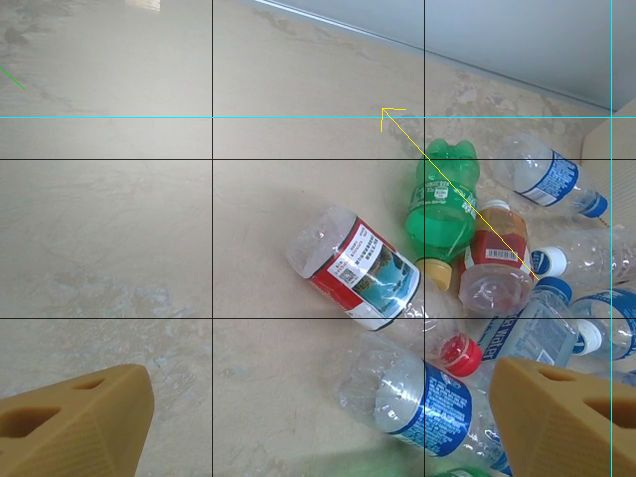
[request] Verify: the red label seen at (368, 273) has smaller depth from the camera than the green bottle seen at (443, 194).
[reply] yes
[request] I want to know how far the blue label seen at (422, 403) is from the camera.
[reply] 25.0 cm
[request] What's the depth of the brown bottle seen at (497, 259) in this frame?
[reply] 32.5 cm
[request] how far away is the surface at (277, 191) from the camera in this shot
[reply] 34.8 cm
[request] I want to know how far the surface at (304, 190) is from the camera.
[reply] 35.9 cm
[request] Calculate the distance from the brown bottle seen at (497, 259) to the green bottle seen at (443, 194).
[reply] 7.2 cm
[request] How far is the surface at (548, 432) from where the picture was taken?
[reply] 7.2 cm
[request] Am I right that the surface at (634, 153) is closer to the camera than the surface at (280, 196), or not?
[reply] no
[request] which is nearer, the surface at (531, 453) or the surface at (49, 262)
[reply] the surface at (531, 453)
